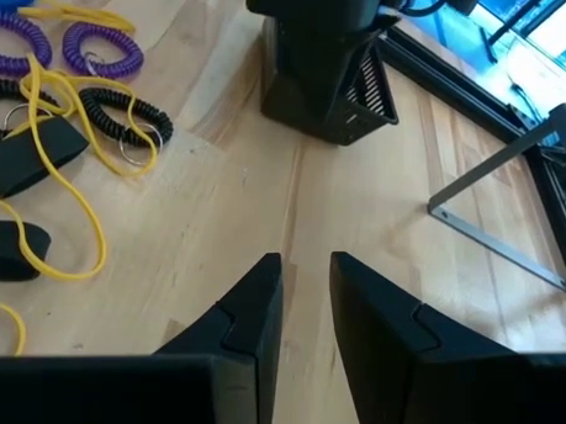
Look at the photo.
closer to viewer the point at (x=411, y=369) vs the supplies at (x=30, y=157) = the point at (x=411, y=369)
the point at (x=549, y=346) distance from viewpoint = 14.1 in
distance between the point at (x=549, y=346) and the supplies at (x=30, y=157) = 16.6 in
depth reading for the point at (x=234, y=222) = 10.0 in
